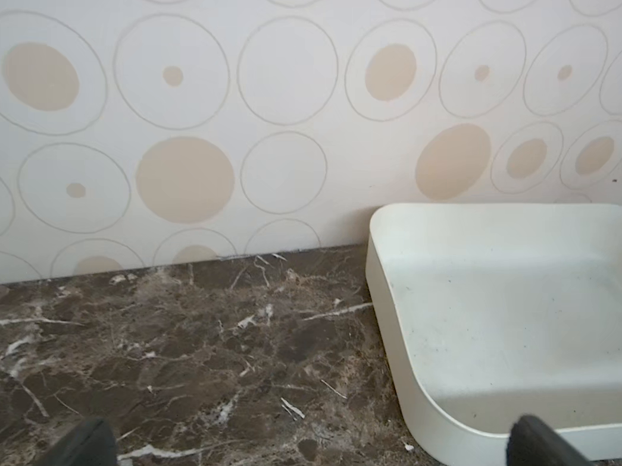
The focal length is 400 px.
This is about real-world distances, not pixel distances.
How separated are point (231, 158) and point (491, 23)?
31.1 cm

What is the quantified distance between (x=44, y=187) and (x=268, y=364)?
28.3cm

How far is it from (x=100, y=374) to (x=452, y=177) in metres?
0.457

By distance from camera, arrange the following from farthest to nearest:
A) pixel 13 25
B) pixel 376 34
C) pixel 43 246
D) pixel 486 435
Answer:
pixel 43 246 > pixel 376 34 > pixel 13 25 > pixel 486 435

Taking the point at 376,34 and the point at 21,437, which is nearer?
the point at 21,437

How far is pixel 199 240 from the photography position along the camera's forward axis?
490 mm

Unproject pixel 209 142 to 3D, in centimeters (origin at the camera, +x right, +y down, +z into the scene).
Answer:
(-10.9, -9.1, 42.1)

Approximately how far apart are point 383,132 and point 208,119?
20.0 centimetres

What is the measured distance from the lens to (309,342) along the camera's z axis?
1.367 ft

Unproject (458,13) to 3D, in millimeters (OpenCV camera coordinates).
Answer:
(151, -212, 401)

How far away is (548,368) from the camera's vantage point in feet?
1.357

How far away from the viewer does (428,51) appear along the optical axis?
1.376 ft

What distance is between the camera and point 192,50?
0.364m

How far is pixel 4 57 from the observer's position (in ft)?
1.082

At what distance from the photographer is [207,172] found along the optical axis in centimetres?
44.1

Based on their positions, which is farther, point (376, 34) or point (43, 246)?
point (43, 246)

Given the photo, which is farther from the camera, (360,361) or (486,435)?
(360,361)

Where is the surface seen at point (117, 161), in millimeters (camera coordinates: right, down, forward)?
(-200, -70, 409)

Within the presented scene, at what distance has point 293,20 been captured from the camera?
0.368 meters

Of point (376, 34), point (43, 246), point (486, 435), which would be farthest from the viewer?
point (43, 246)

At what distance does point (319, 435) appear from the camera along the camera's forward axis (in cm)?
35.0

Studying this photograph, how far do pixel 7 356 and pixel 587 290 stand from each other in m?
0.639

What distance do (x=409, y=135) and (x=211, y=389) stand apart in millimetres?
339
